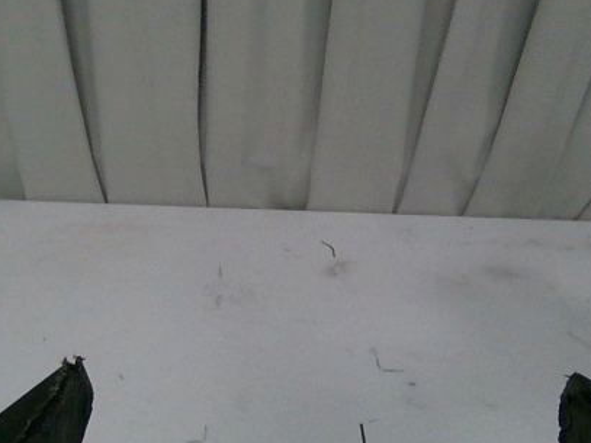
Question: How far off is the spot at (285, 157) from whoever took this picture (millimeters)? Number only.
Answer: 653

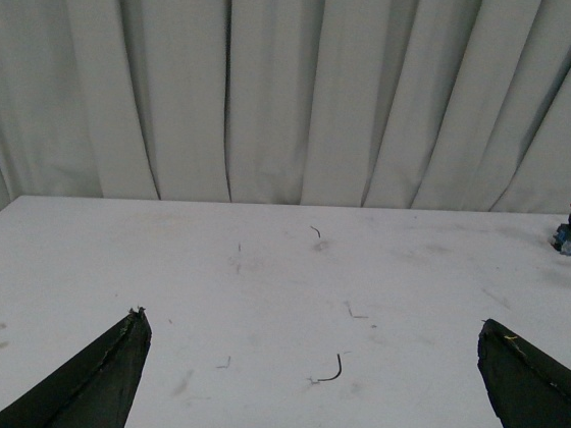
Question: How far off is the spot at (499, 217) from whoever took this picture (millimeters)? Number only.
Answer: 703

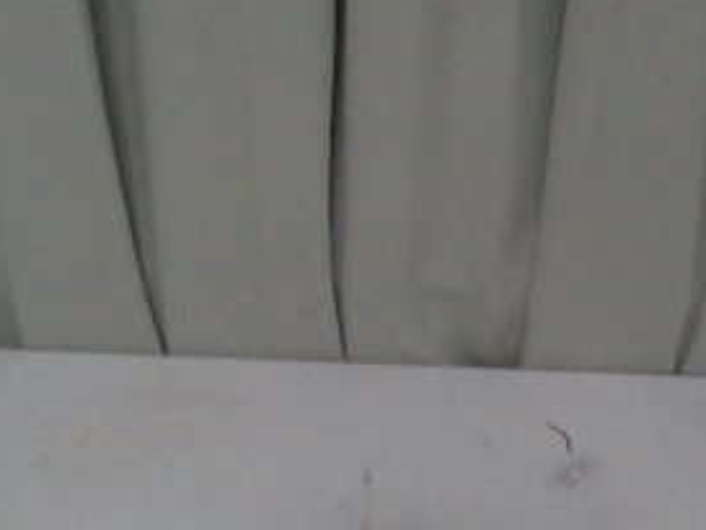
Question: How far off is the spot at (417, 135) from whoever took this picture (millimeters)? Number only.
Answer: 613

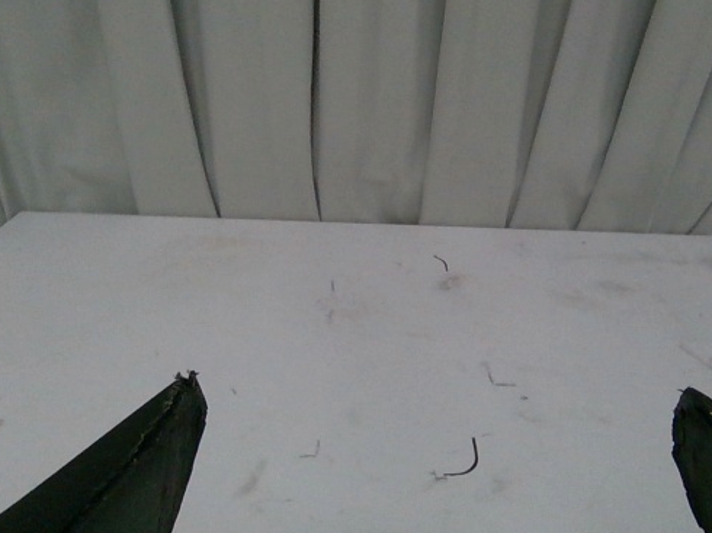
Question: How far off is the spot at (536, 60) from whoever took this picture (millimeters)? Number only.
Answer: 563

